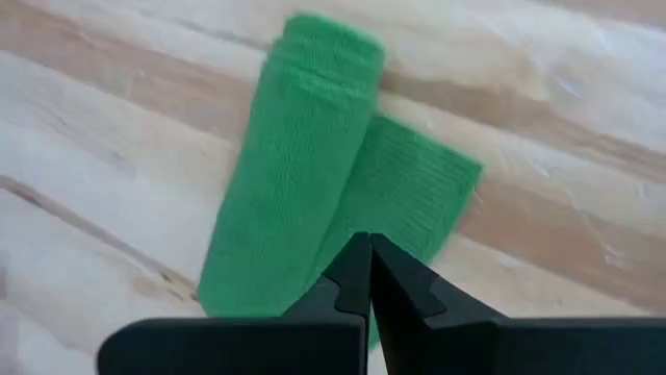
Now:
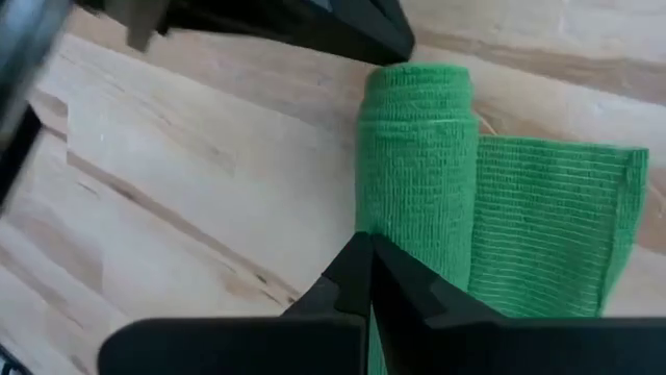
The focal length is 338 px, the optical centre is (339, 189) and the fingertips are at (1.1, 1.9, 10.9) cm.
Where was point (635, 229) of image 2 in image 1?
[453, 224]
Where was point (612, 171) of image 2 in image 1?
[455, 175]
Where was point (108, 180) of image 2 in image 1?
[8, 185]
